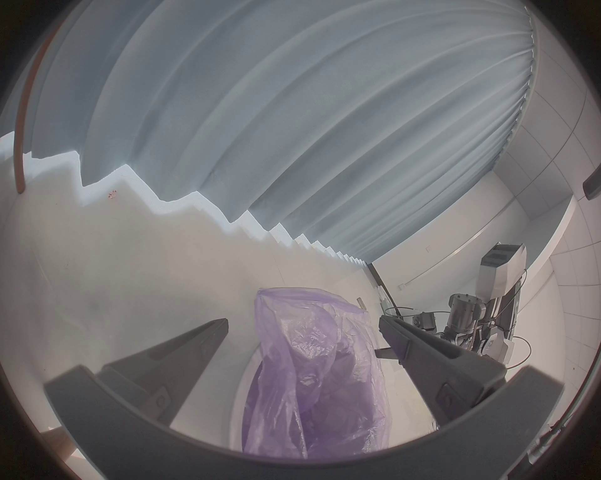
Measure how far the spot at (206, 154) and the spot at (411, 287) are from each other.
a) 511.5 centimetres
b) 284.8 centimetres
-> b
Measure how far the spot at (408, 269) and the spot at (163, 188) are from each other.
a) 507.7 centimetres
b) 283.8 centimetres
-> b
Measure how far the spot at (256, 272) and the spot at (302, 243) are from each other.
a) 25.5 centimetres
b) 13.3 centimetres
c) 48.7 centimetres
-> c
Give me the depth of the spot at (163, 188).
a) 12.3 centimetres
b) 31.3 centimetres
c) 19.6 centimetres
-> b
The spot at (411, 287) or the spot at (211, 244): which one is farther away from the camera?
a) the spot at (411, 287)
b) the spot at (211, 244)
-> a
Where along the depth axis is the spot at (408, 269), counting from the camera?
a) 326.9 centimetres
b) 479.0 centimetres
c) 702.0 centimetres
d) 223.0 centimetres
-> d
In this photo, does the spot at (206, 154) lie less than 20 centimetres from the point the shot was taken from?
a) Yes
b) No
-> b
